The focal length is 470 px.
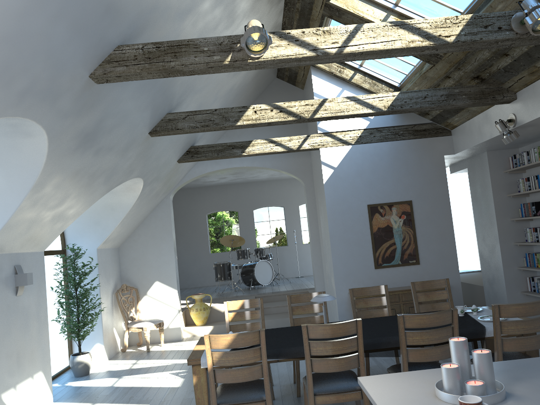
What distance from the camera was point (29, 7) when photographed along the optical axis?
2.68 metres

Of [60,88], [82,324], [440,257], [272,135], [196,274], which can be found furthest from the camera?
[196,274]

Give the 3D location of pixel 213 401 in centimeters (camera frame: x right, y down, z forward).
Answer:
(-43, 152, 357)

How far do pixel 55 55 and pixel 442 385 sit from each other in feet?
10.2

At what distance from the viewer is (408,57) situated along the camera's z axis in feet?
22.1

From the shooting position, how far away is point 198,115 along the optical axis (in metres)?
5.69

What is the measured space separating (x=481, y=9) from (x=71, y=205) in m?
4.89

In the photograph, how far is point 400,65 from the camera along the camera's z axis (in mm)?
7080

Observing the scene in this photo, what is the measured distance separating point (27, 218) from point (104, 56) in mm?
1975

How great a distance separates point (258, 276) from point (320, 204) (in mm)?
3895

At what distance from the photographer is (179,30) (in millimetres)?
4364

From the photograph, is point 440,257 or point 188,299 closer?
point 440,257

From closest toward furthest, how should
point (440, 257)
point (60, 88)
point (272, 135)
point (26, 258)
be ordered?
point (60, 88) < point (26, 258) < point (440, 257) < point (272, 135)

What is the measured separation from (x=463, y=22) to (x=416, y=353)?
2657 mm

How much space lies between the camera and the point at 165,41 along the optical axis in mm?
3722

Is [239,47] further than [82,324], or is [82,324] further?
[82,324]

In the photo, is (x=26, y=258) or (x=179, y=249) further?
(x=179, y=249)

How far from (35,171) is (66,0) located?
1.83 m

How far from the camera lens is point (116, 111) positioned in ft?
14.8

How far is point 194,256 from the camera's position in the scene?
45.5 ft

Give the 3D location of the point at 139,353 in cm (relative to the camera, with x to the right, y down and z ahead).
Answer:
(-220, 254, 790)

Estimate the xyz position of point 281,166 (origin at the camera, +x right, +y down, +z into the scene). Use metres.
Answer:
(0.23, -0.68, 8.93)

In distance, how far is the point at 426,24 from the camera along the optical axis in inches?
149
